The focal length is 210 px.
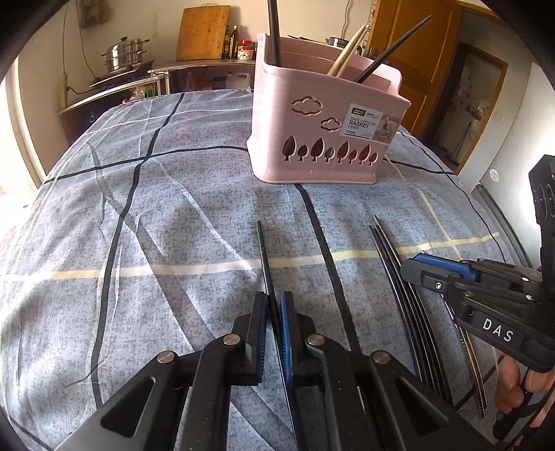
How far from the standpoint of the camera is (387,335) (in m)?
0.12

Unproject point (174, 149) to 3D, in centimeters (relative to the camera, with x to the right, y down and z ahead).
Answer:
(-11.8, -10.9, 21.2)

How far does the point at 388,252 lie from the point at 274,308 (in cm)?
10.8

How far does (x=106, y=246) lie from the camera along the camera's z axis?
0.13 metres

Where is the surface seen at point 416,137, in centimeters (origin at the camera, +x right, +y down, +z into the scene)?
(122.2, -91.1, 137.7)

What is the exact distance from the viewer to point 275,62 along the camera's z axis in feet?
0.37

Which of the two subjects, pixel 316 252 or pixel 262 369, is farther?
pixel 316 252

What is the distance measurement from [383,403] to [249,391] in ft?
0.24

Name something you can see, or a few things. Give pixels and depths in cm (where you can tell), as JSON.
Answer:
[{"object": "single black chopstick", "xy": [263, 256], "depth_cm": 14.5}, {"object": "pink divided chopstick basket", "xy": [322, 138], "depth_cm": 17.3}, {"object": "steel pot", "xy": [125, 56]}]

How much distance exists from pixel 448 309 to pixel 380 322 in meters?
0.08

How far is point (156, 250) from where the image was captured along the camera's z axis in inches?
5.31

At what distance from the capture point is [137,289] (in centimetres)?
11.6

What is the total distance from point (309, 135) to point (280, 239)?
0.314ft

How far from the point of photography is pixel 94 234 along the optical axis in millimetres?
133

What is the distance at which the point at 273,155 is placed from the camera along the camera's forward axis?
0.18 meters

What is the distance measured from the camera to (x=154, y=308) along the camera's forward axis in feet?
0.37

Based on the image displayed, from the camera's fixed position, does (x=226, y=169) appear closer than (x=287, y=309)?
No

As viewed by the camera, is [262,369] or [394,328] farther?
[394,328]
